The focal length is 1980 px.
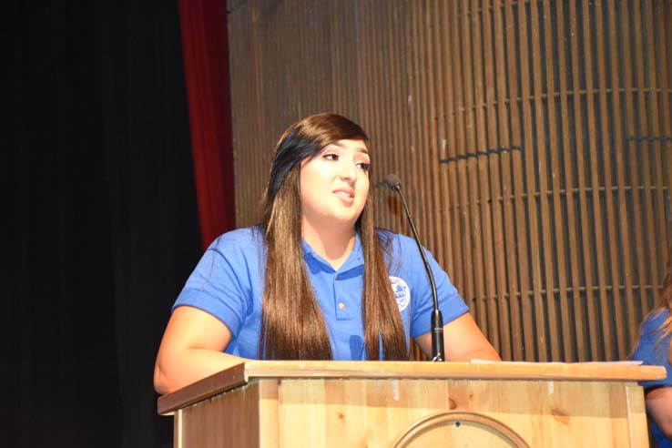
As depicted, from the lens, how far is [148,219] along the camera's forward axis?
1178 cm

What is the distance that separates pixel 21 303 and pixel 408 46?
2.70 metres

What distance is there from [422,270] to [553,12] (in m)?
3.37

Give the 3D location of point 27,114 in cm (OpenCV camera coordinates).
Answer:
(-175, -62, 1123)

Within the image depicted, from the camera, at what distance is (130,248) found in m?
11.6

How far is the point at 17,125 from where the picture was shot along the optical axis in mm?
11142

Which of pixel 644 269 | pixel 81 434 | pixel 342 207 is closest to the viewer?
pixel 342 207

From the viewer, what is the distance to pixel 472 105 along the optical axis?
9235mm

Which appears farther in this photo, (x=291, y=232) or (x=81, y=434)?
(x=81, y=434)

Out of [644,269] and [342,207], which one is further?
[644,269]

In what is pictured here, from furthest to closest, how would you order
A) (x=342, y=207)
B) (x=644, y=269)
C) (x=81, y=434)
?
(x=81, y=434), (x=644, y=269), (x=342, y=207)

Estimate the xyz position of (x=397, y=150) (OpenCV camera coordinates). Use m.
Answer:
(0.31, -0.37, 10.10)

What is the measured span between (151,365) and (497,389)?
7.61 meters

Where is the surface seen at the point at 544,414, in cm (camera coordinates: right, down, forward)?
(42, 38, 394)

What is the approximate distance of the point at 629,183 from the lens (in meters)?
8.76

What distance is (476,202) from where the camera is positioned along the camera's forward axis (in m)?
9.15

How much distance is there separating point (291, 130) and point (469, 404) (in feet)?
6.13

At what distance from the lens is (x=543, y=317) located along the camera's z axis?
871 centimetres

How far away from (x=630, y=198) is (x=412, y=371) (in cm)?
518

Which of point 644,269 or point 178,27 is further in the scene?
point 178,27

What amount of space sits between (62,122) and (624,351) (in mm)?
4195

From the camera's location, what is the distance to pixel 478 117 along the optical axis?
9168mm

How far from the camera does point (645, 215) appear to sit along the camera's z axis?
8.74 m
